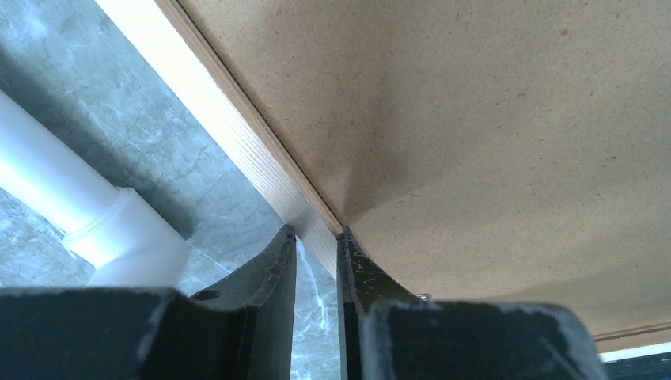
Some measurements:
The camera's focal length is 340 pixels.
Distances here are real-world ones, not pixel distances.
### Distance from the spot at pixel (88, 70) to the spot at pixel (195, 127)?
4.0 cm.

### Give me the range from the camera to the spot at pixel (465, 237).
15.9 cm.

### Find the distance between the spot at pixel (45, 248) and the spot at pixel (148, 108).
12.5 cm.

### Tell me the distance from the viewpoint to the spot at pixel (338, 90).
11.5 cm.

### I want to know how far the spot at pixel (59, 294) is from the spot at pixel (465, 237).
15.3 cm.

### Tell me the distance from the camera to the spot at pixel (59, 294).
3.4 cm.

### Can you tell how far the spot at pixel (45, 248) is from the camera?
18.9 cm.

